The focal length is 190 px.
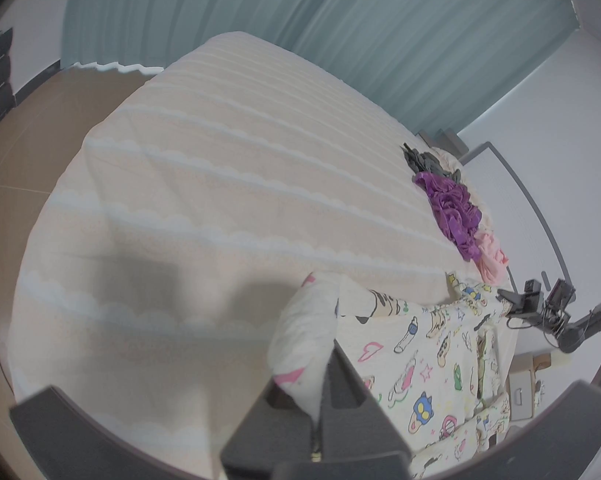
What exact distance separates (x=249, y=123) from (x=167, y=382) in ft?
1.01

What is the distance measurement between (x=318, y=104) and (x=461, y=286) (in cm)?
53.2

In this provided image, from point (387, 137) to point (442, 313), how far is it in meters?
0.64

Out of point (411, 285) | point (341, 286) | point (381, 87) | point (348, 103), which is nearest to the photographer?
point (341, 286)

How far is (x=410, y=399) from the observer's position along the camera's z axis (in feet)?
0.49

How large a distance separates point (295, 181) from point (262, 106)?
0.593ft

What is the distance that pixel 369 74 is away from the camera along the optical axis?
955mm

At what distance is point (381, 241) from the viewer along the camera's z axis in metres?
0.27

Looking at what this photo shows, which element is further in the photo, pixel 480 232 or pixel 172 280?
pixel 480 232

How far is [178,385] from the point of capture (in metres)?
0.10

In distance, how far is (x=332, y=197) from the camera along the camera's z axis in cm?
25.7

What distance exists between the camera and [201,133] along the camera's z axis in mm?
200

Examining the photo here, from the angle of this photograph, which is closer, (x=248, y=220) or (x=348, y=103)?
(x=248, y=220)

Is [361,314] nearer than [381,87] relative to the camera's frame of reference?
Yes

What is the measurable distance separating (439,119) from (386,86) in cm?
69.7

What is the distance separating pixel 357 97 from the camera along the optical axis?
2.447 ft

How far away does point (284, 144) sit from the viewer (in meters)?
0.27

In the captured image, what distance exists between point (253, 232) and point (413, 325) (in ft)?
0.54

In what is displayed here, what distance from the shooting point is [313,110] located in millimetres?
384

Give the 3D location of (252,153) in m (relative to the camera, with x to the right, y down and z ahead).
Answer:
(-0.061, -0.108, 0.224)

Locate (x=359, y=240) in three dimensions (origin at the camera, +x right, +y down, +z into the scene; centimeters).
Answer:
(7.6, 0.0, 24.2)

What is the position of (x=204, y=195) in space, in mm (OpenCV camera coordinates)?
(-91, -42, 168)

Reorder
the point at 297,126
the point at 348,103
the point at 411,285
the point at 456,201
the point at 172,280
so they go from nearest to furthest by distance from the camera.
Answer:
1. the point at 172,280
2. the point at 411,285
3. the point at 297,126
4. the point at 456,201
5. the point at 348,103
